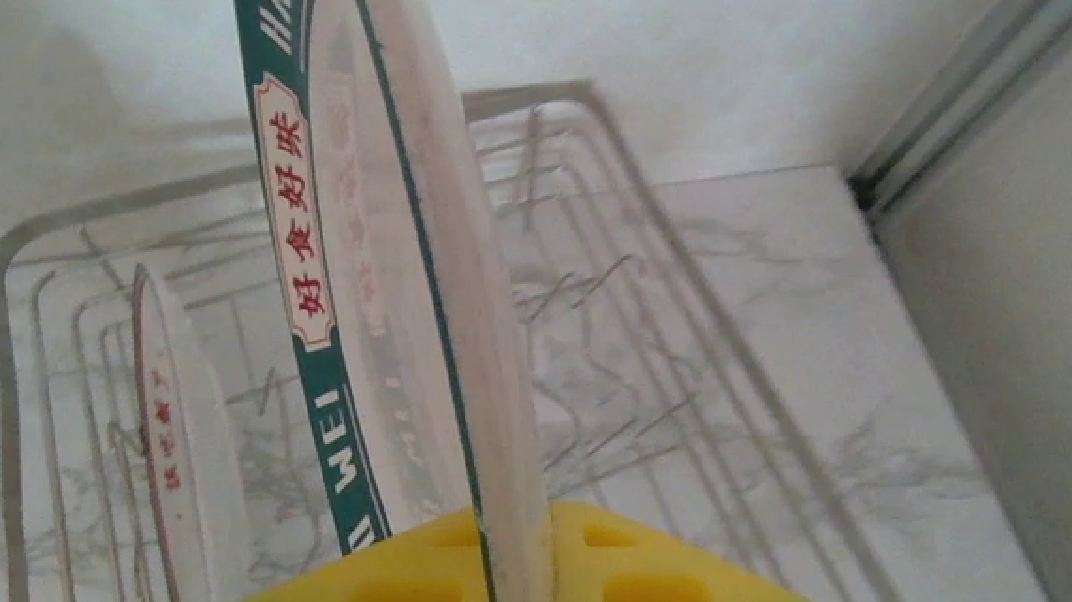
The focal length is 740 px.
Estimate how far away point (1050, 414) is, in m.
0.461
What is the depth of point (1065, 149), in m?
0.427
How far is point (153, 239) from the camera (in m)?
0.395
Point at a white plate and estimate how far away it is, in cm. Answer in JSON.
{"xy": [196, 484], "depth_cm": 38.9}
